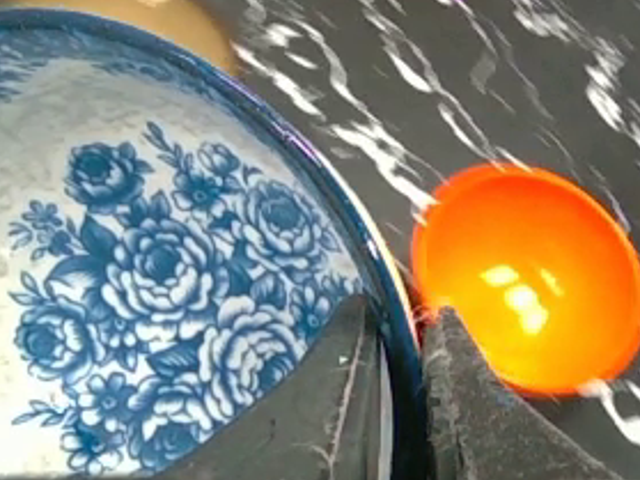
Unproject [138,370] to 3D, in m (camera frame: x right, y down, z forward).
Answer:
(-0.032, 0.024, 0.169)

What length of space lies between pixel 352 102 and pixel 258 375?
1.165ft

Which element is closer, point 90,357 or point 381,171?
point 90,357

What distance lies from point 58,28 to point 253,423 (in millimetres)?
76

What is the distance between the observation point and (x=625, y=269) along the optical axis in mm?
421

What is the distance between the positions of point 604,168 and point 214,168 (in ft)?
1.333

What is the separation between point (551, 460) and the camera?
82 mm

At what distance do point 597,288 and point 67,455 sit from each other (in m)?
0.315

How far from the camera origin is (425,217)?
0.408 m

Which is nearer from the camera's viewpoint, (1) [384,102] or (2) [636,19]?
(1) [384,102]

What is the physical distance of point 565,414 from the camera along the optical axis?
437mm

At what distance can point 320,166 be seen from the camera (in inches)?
5.12

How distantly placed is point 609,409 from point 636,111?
0.199 metres

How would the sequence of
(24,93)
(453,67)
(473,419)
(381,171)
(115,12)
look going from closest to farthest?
(473,419)
(24,93)
(115,12)
(381,171)
(453,67)

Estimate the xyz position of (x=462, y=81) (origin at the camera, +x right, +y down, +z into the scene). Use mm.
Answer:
(84, -93, 523)

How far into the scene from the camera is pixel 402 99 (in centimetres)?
50.7

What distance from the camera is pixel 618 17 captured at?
57.8 centimetres

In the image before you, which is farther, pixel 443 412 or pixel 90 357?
pixel 90 357

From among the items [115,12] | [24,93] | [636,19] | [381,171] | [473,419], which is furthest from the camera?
[636,19]

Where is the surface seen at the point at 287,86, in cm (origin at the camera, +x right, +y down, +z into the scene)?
(-1.6, -8.4, 49.5)

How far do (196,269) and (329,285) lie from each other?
0.027m

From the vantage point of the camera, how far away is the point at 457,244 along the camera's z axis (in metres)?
0.434

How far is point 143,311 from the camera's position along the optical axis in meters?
0.167
